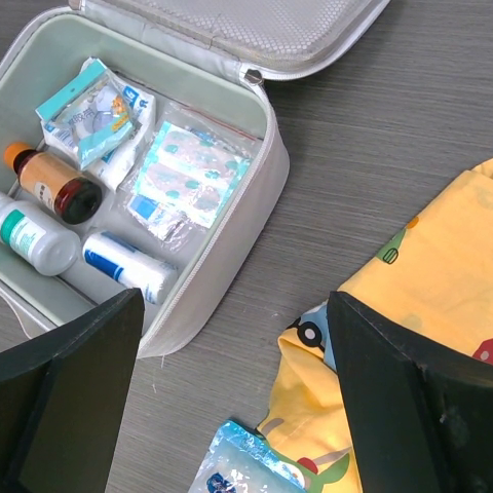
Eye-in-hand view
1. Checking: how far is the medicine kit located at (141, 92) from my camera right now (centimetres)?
37.6 cm, roughly.
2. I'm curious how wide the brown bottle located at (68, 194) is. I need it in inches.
The brown bottle located at (68, 194): about 1.6 in.
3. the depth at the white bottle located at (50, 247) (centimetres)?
Somewhere near 34.5 cm.
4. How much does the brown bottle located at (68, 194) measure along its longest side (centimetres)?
Best guess, 10.6 cm.
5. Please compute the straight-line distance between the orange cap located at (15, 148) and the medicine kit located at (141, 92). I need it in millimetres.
Around 132 mm.
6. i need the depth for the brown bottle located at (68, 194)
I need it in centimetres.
Approximately 34.6 cm.
